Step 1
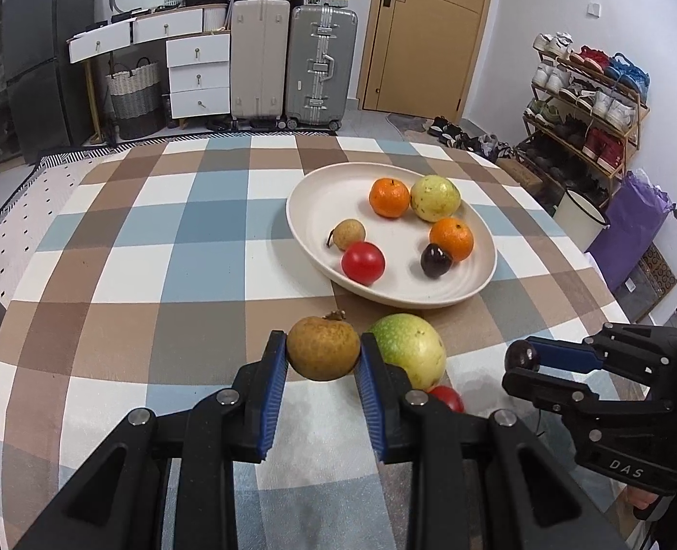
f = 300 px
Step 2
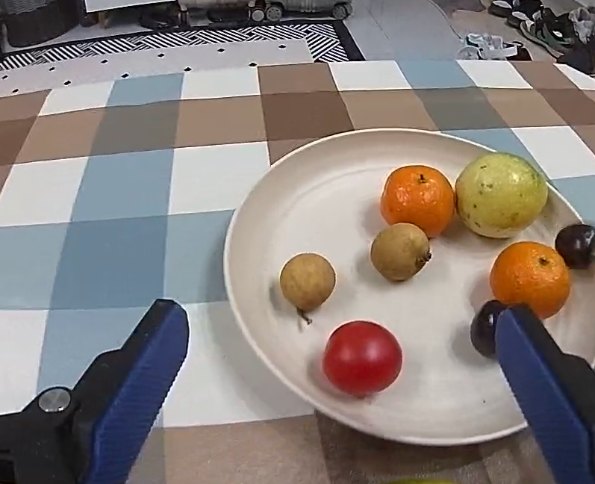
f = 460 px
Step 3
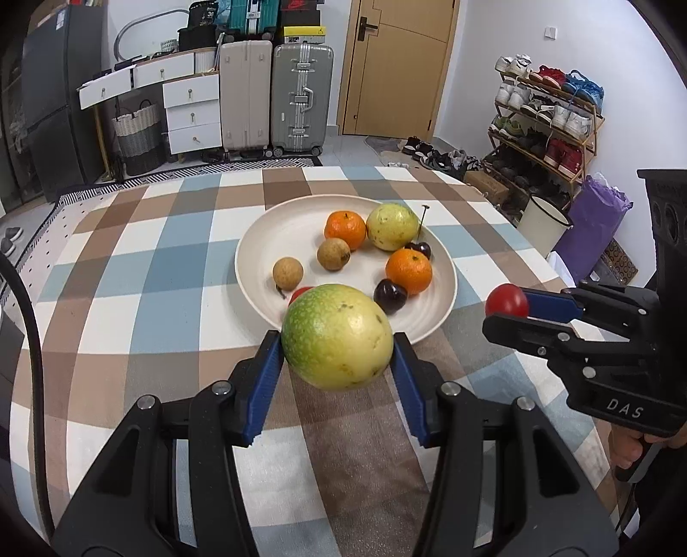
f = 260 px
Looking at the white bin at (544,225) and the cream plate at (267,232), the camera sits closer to the cream plate.
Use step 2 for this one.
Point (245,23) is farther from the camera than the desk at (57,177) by 1.352 m.
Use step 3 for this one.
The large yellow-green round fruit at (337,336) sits 0.085 m from the camera.
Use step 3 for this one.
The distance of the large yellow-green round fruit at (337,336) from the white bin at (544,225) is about 1.410 m.
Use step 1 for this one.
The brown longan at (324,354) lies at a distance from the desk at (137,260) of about 0.242 m.
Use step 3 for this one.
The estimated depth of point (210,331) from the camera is 0.210 m.
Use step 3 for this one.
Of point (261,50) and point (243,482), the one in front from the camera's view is point (243,482).
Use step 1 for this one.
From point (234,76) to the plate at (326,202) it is 1.656 m.
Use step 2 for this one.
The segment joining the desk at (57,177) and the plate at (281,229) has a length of 0.192 m.
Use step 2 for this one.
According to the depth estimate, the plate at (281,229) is 0.278 m from the camera.
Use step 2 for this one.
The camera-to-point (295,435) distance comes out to 0.208 m.
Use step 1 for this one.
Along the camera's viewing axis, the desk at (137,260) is 0.240 m out.
